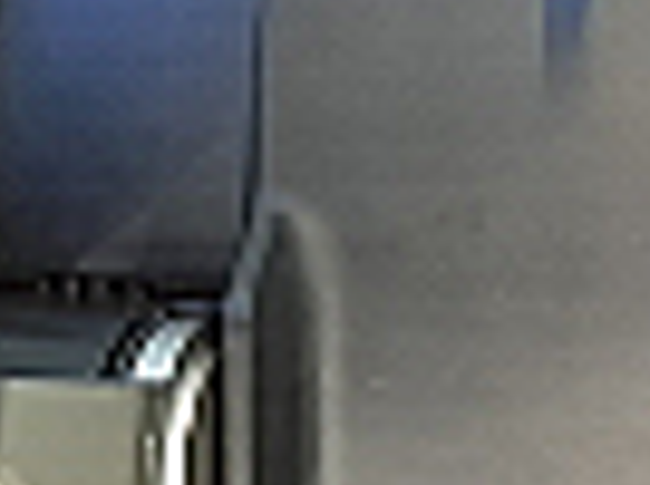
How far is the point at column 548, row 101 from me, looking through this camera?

14.8 in or so.

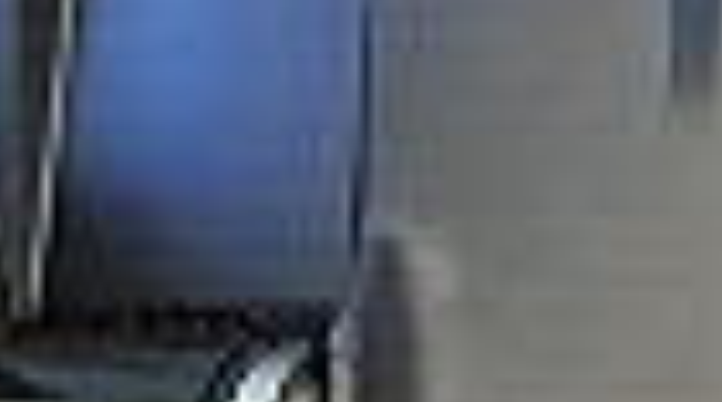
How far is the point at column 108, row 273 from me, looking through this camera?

18.7 in or so.

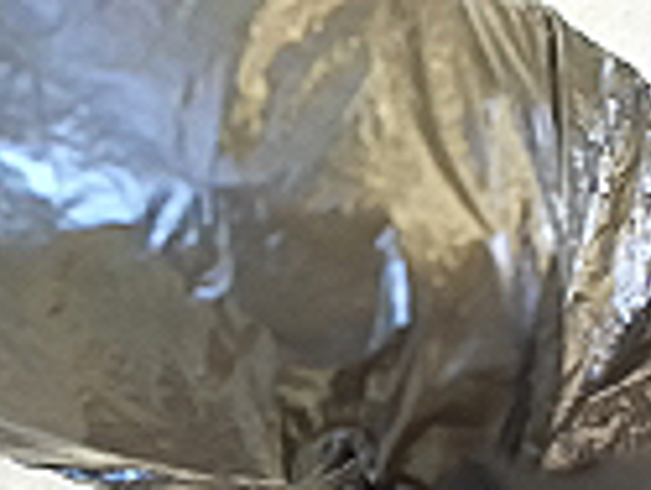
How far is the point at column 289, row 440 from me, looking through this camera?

5.6 in or so.

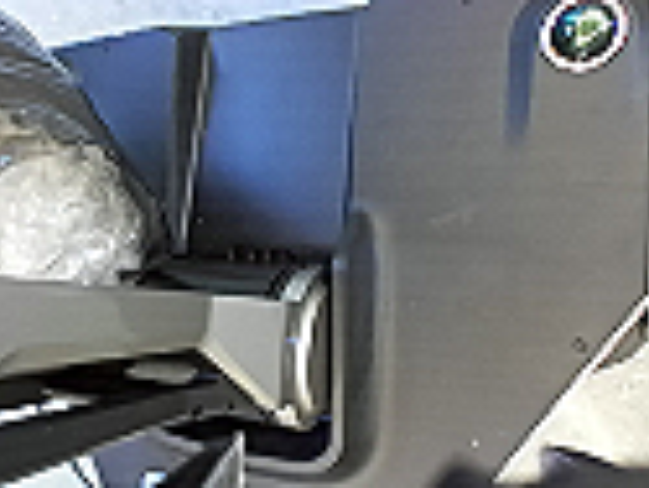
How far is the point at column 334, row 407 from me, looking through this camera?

14.7 in or so.

